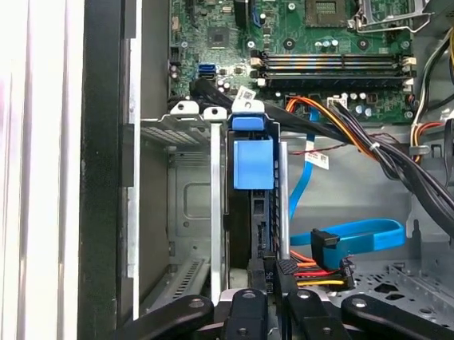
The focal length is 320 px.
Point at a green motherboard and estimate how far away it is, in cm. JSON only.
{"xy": [294, 22], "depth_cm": 32.0}
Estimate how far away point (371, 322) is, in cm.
10.2
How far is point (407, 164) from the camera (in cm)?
24.3
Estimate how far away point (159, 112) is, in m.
0.265
